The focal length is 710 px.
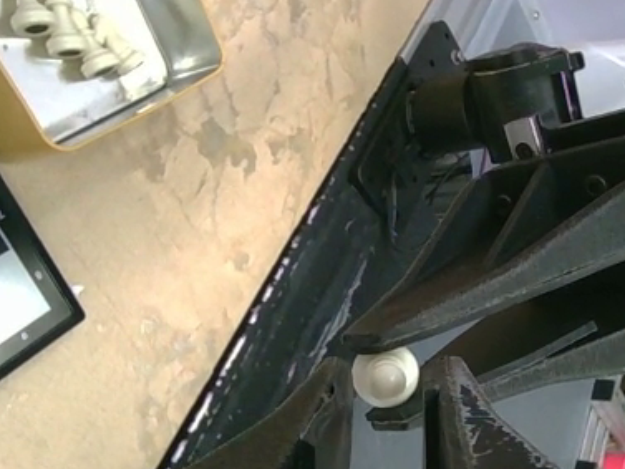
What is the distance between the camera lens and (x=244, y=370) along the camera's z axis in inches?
17.75

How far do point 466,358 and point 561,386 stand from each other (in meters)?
0.649

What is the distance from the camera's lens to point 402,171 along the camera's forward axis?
0.573 metres

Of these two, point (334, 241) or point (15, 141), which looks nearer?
point (15, 141)

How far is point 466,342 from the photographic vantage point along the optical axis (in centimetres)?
18.2

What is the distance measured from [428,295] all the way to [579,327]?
0.038 meters

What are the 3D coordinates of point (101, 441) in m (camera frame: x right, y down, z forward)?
(-0.105, 0.107, 0.385)

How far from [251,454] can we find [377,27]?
0.527 meters

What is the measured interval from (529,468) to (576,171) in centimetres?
12.4

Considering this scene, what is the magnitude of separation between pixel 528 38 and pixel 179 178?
0.505m

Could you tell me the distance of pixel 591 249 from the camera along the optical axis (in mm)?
160

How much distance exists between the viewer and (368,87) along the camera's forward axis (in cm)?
56.7

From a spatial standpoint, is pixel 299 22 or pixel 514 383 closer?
pixel 514 383

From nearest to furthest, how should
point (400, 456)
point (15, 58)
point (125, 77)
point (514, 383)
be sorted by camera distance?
point (514, 383) < point (15, 58) < point (125, 77) < point (400, 456)

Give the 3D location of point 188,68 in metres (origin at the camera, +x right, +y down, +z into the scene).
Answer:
(-0.066, -0.092, 0.415)

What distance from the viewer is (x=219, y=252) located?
0.449 meters

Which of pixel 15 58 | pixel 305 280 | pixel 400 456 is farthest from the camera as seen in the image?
pixel 400 456

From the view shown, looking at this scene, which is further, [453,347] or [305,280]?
[305,280]

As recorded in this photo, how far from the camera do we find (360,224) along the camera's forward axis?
54.1 cm

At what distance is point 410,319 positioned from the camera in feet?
0.530

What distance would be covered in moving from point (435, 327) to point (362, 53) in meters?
0.432

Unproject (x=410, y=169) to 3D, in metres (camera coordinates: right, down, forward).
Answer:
(0.082, -0.053, 0.581)

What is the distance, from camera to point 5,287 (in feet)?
1.112
